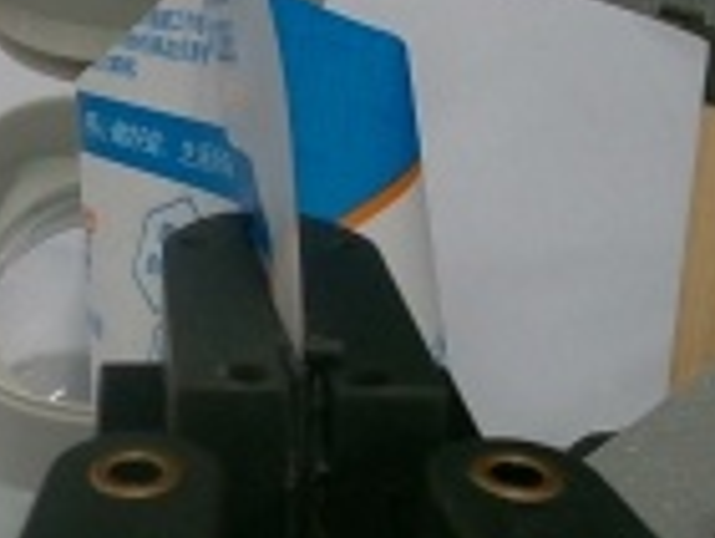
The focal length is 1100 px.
> Which is nearer to us in this shot, the spot at (342,408) or the spot at (605,373)?
The spot at (342,408)
> Please report the distance between the lens and the spot at (32,220). In m, please. A rough figure will do.
~0.23 m
> please estimate depth for the spot at (418,352)
In m, please. A rough figure will do.
~0.09 m
> Along the viewing direction, how far away is the spot at (43,236) in m? A rough figure will do.
~0.23 m
> Does the spot at (479,195) lie beyond 0.2 m of the camera? Return a boolean.
True
